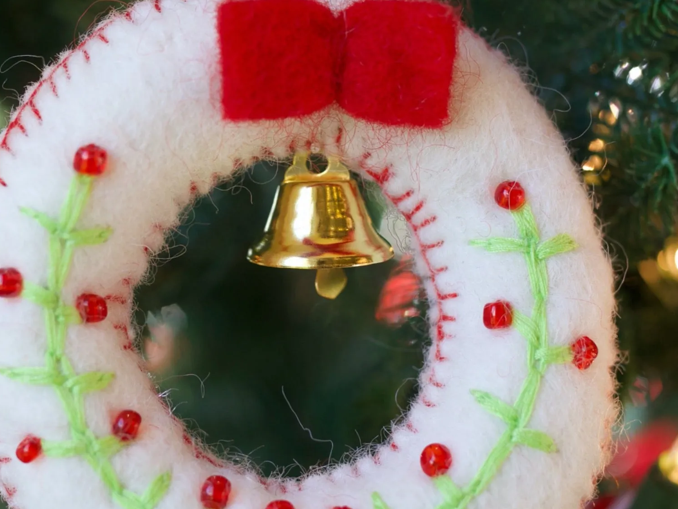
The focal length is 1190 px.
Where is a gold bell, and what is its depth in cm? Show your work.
Pixel: (319, 227)
Endpoints: (287, 170), (344, 286)
Size in the image = sqrt((344 - 287)^2 + (286 - 170)^2) = 129 px
Physical size ≈ 1.9 cm
Distance = focal length * physical size / size in the image = 1190 * 1.9 / 129 = 17.5 cm
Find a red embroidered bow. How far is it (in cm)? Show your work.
Pixel: (337, 59)
Endpoints: (220, 55), (454, 63)
Size in the image = sqrt((454 - 220)^2 + (63 - 55)^2) = 234 px
Physical size ≈ 3.1 cm
Distance = focal length * physical size / size in the image = 1190 * 3.1 / 234 = 15.8 cm
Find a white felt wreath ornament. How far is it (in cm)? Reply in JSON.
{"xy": [129, 446], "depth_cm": 16.4}
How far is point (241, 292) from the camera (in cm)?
24.3
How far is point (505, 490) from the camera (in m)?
0.162
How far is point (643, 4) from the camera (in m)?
0.178
